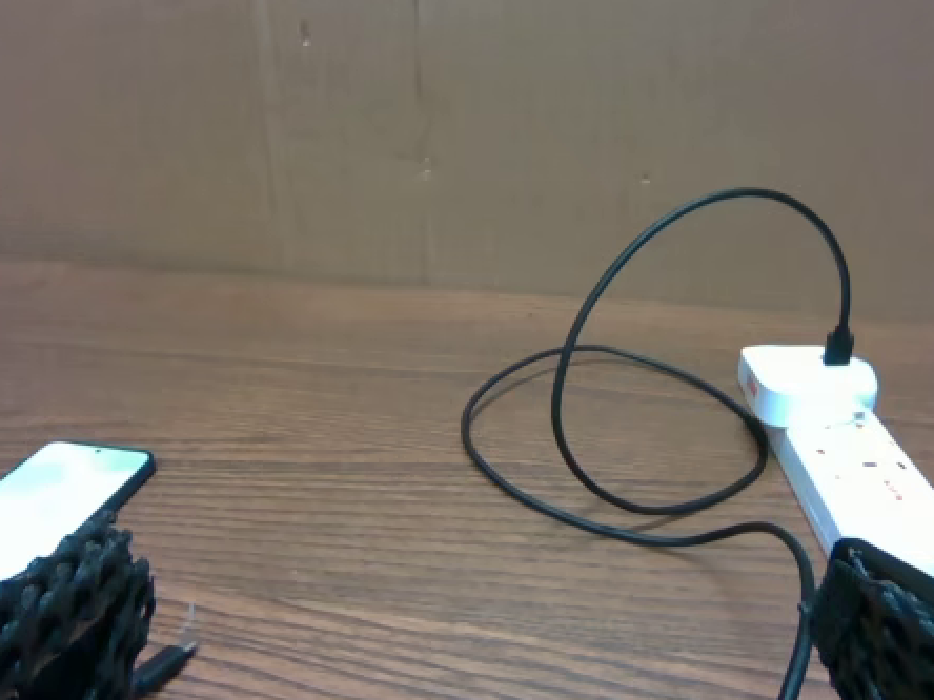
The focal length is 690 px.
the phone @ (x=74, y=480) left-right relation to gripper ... Left.
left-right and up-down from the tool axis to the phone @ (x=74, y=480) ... Left: 0.24 metres; down: 0.17 metres.
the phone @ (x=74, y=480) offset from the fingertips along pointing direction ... 0.24 metres.
